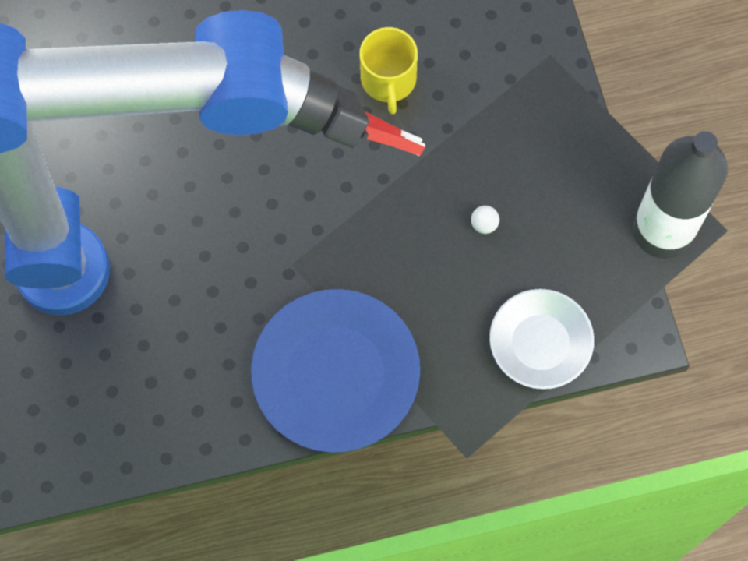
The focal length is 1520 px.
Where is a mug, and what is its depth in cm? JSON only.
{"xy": [388, 65], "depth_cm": 228.2}
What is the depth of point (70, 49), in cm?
165.7
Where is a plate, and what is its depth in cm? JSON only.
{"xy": [335, 370], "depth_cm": 213.0}
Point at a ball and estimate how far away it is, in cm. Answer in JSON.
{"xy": [485, 219], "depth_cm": 216.4}
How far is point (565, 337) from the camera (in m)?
2.143
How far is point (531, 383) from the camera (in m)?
2.105
